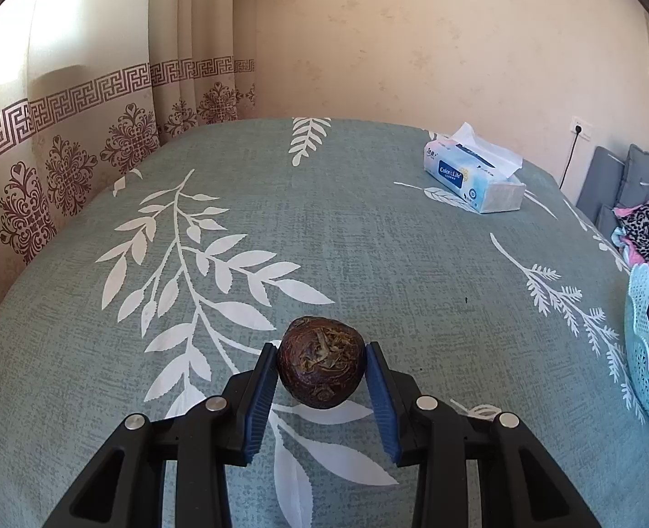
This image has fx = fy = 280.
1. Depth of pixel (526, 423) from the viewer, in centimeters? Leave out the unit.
12.0
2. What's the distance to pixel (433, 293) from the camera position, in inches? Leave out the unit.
7.8
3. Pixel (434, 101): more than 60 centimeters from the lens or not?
Yes
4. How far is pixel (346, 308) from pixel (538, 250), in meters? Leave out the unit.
0.241
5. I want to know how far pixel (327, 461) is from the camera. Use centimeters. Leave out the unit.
11.2
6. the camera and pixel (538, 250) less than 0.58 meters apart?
Yes
